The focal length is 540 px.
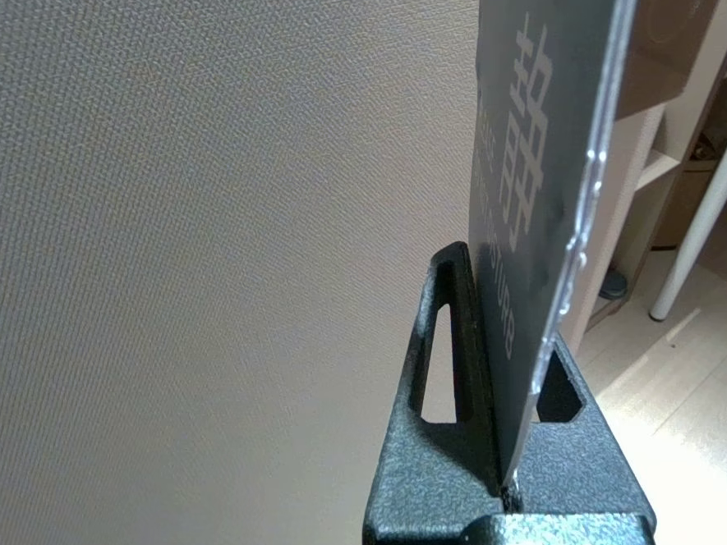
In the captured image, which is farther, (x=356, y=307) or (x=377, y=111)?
(x=356, y=307)

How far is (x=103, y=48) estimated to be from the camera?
5.31 inches

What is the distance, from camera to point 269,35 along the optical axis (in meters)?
0.15

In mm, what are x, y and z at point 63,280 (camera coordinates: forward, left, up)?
(165, 86, -2)

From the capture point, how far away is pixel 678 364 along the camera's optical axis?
111.7cm

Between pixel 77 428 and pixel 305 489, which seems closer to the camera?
pixel 77 428

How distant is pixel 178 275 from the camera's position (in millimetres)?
185

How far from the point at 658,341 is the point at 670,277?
0.16 metres

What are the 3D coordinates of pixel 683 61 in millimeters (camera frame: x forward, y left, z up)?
(237, -150, 99)

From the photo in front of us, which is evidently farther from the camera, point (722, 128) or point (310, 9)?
point (722, 128)

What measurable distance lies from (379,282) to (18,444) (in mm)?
144

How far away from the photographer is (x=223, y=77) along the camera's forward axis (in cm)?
15.3

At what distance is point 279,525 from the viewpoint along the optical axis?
13.24 inches

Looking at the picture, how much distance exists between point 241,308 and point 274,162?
0.199 ft

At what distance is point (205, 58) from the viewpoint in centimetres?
14.8

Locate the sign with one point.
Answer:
[539, 168]

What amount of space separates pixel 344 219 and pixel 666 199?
1023mm

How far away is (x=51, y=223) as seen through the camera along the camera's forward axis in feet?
0.50
